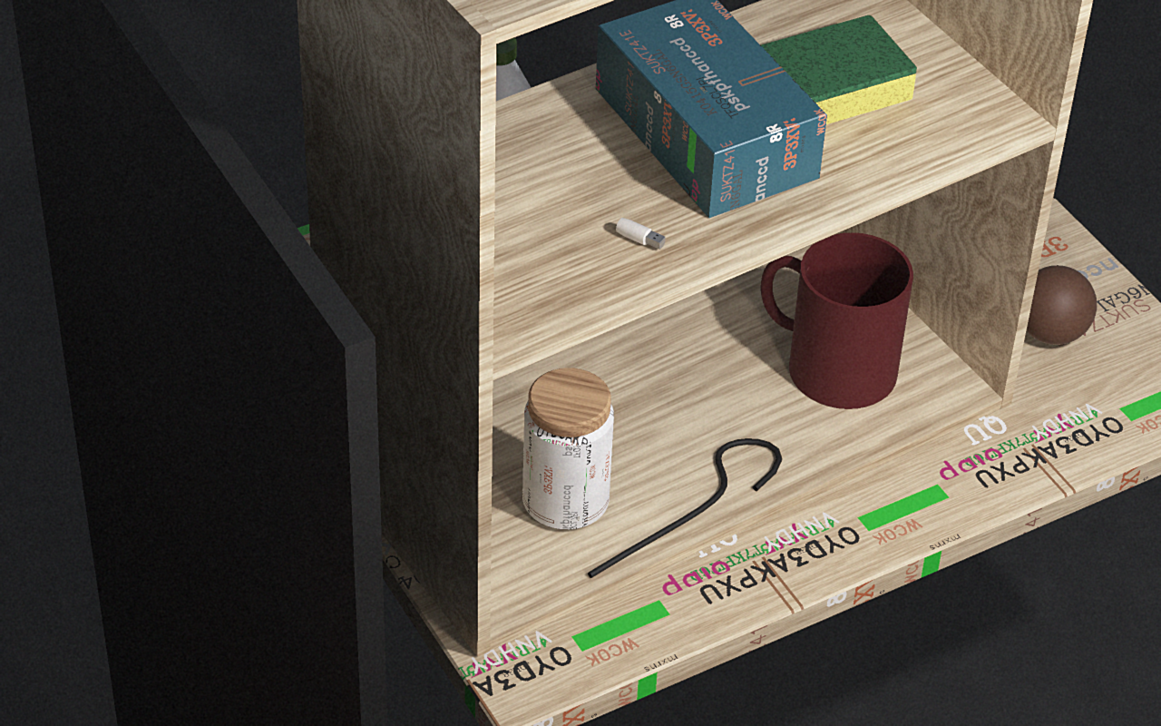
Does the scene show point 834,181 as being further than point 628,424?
No

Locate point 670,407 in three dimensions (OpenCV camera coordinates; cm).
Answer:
(7.4, 3.6, 222.5)

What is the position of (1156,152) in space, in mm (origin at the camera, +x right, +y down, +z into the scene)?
(756, -276, 3585)

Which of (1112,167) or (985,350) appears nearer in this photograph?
(985,350)

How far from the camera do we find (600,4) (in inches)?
65.99

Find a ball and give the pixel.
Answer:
(1061, 306)

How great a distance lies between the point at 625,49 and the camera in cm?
199.3

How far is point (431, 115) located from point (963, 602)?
4.749 feet

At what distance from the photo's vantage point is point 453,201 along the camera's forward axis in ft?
5.793

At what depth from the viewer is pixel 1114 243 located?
345.6 centimetres

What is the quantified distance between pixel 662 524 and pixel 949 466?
247 millimetres

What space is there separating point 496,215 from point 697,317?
38.9cm

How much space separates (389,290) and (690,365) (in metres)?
0.409

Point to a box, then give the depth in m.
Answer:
(709, 103), 1.952 m

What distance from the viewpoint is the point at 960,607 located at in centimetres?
302.1

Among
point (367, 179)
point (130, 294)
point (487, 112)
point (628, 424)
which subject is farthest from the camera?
point (628, 424)

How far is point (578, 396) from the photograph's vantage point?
6.769ft

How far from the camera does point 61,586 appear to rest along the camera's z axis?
3.004 meters

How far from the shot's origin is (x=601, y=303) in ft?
6.205
